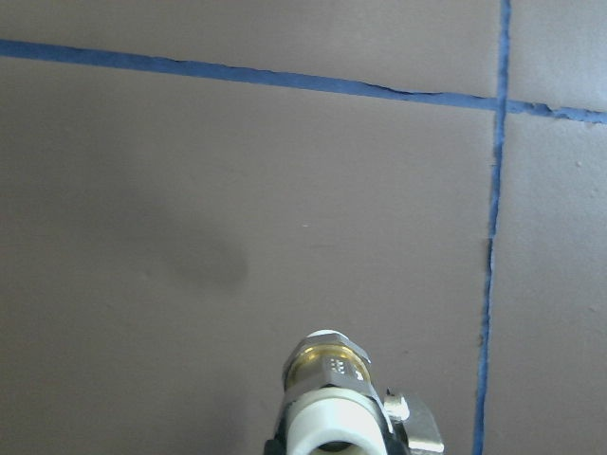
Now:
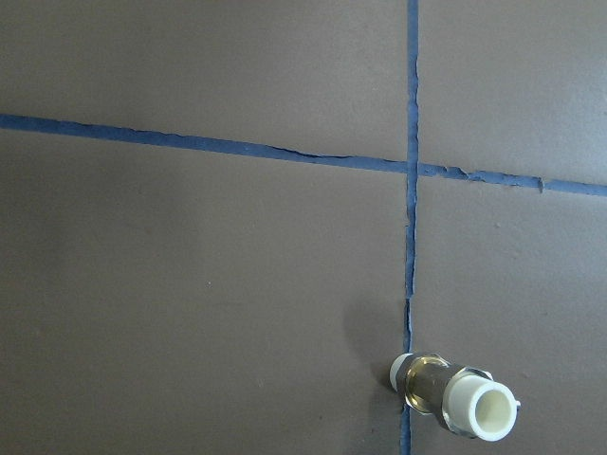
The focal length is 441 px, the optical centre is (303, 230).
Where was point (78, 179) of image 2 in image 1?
[71, 116]
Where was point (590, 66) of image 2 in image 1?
out of view
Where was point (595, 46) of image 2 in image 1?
out of view
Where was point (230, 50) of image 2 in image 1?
out of view
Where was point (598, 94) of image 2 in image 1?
out of view
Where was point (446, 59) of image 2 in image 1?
out of view
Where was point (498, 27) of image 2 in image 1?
out of view
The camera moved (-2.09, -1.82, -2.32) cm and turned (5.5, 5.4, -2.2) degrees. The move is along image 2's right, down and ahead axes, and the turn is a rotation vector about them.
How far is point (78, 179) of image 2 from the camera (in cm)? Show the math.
In image 1: (71, 116)
Lens distortion: small
With the camera's turn undone = (71, 116) rotated by (-5.5, -5.4, 2.2) degrees = (25, 145)
Shift in x = 25 − 78 = -53 px
Pixels from centre = 25 − 303 = -278 px
Depth = (focal length × move right − pixels from centre × move ahead) ÷ shift = (441 × (-2.09) − (-278) × (-2.32)) ÷ (-53) = (-921.69 − 644.96) ÷ (-53) = -1566.65 ÷ (-53) = 29.6 cm
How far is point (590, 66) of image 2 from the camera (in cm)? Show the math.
In image 1: out of view, so can't triangulate
Depth by eye ≈ 41.8 cm
